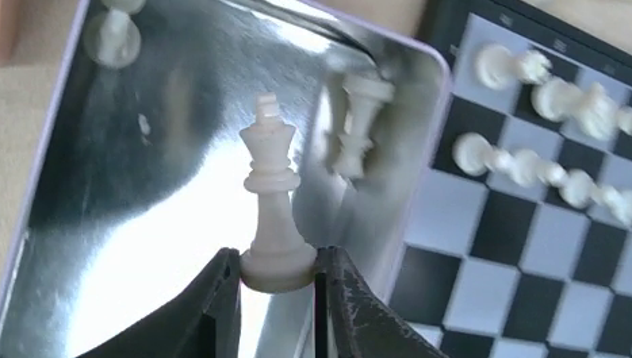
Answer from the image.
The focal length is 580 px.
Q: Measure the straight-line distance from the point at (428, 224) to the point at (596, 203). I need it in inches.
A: roughly 3.6 in
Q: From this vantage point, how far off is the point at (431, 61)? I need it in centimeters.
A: roughly 18.9 cm
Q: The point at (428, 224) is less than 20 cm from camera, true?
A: no
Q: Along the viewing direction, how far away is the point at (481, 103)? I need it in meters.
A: roughly 0.239 m
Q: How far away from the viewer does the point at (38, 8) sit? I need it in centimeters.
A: roughly 18.6 cm
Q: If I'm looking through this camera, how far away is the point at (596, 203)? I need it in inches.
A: roughly 10.7 in
